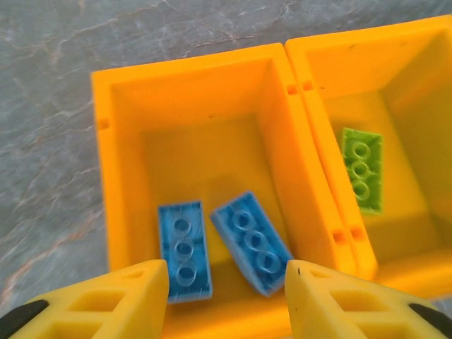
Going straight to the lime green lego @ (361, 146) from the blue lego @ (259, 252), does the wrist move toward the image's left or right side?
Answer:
right
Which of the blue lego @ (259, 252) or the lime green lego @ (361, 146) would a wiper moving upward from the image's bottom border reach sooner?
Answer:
the blue lego
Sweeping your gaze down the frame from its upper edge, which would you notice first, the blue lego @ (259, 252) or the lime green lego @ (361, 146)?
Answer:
the lime green lego
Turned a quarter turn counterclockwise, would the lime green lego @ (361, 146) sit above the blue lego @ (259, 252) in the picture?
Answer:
yes
